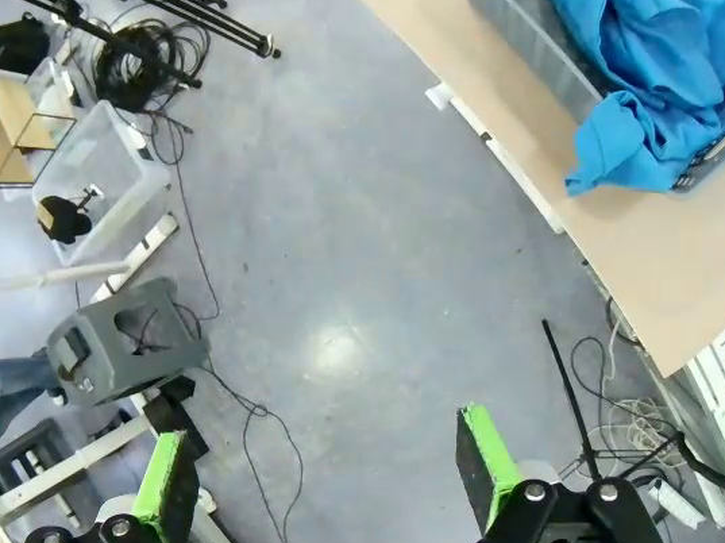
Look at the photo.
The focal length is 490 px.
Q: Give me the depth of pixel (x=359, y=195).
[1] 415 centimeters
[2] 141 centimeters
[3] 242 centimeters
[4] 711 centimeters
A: 2
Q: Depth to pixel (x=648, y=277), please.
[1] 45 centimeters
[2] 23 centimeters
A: 1
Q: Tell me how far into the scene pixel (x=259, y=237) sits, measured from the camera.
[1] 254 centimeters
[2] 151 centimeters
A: 2
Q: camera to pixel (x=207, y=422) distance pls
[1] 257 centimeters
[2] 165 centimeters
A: 2
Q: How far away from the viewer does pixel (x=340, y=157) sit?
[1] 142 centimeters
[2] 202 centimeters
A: 1
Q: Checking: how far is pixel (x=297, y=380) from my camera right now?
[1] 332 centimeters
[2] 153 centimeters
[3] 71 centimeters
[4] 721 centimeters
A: 2
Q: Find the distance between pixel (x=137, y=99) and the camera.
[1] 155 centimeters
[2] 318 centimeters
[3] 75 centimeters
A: 1
